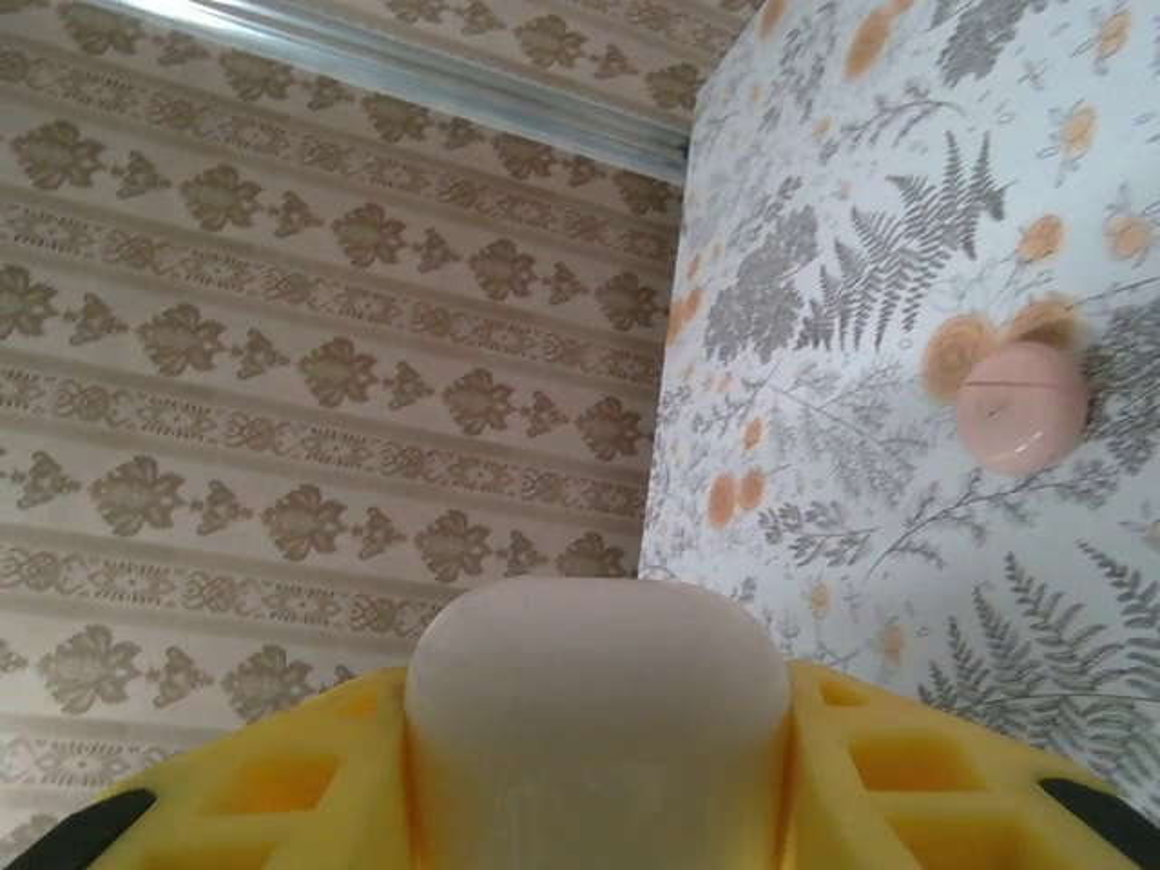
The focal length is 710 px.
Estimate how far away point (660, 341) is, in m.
0.768
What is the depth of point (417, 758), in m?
0.078
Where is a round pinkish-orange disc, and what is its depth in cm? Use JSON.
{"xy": [1024, 408], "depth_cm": 25.0}
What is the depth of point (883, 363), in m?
0.361
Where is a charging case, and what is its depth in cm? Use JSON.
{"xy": [599, 727], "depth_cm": 7.2}
